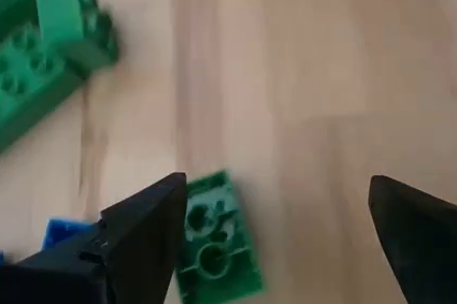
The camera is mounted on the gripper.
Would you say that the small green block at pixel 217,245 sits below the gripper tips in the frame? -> yes
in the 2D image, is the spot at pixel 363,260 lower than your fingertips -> yes
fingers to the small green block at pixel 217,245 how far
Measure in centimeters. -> 3.8
